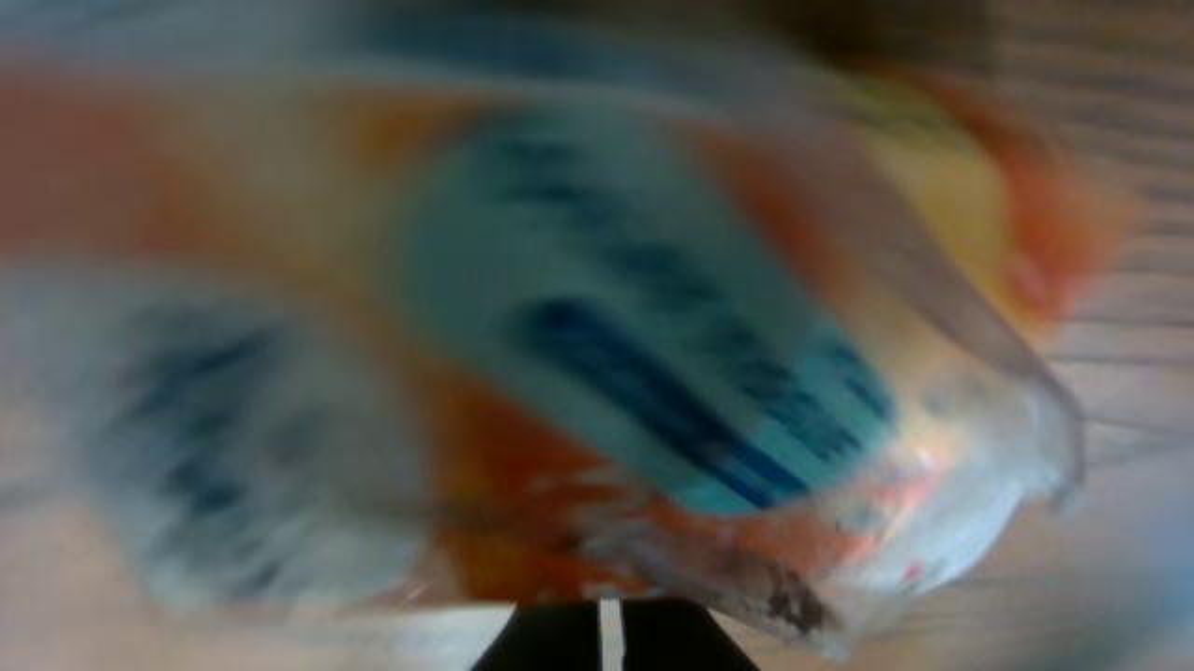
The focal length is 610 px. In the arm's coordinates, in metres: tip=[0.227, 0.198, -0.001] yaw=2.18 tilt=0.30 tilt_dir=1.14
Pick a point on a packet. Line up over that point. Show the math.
Packet: at (519, 310)
Going straight down, the gripper lands at: (581, 496)
Offset right in the image ≈ -0.008 m
Offset up in the image ≈ 0.038 m
Image right, in the arm's axes = (cos(yaw), sin(yaw)) = (cos(2.18), sin(2.18)) = (-0.572, 0.820)
Image up, in the arm's axes = (-sin(yaw), cos(yaw)) = (-0.820, -0.572)
Move = offset right · image right + offset up · image up = -0.008 · (-0.572, 0.820) + 0.038 · (-0.820, -0.572) = (-0.027, -0.028) m
Target = tip + move = (0.227, 0.198) + (-0.027, -0.028) = (0.200, 0.170) m
Length of the move = √((-0.027)² + (-0.028)²) = 0.039 m
Lined up before moving (within 0.02 m)? 0.039 ≥ 0.02, so no
